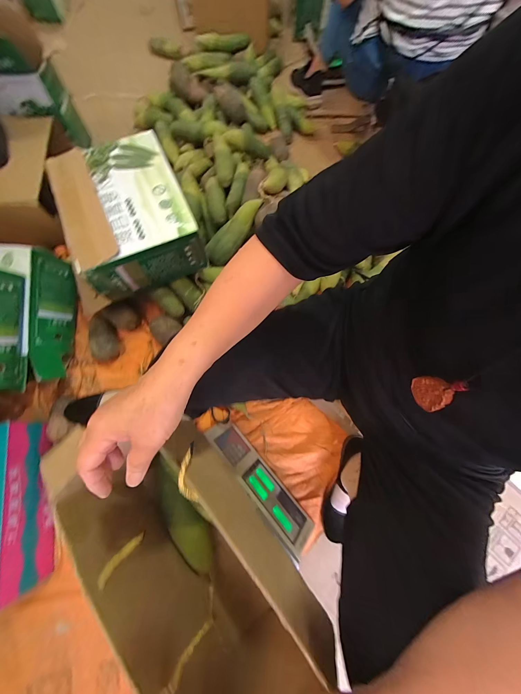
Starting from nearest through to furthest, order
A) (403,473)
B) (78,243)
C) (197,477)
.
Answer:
(197,477) < (403,473) < (78,243)

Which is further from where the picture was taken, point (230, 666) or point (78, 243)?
point (78, 243)

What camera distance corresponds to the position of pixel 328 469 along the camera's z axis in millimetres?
669

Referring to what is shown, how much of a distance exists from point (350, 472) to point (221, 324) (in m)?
0.498

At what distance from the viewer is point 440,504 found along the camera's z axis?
36.0cm

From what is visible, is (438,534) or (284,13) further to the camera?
(284,13)

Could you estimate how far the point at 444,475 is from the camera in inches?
14.18

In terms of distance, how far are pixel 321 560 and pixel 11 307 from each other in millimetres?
934

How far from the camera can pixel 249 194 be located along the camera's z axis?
771mm

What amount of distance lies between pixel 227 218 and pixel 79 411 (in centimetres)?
66.5

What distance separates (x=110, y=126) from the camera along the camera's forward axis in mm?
1147

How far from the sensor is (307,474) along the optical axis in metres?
0.663

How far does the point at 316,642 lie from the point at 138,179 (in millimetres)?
883

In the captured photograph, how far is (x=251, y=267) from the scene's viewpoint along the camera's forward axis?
24.9 centimetres

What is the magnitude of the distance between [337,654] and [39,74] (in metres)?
1.483

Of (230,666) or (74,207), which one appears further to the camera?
(74,207)

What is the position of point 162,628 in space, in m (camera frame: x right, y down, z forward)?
(-0.135, 0.387, 0.352)

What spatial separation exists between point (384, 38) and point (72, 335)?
1175 mm

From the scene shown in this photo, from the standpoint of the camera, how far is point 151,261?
0.588 metres

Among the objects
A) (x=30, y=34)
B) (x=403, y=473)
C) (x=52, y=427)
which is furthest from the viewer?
(x=30, y=34)

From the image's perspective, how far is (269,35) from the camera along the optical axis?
1.379 m

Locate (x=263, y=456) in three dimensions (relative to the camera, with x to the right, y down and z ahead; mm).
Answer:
(7, 284, 664)

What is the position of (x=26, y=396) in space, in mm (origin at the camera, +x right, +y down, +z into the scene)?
(-632, 135, 693)
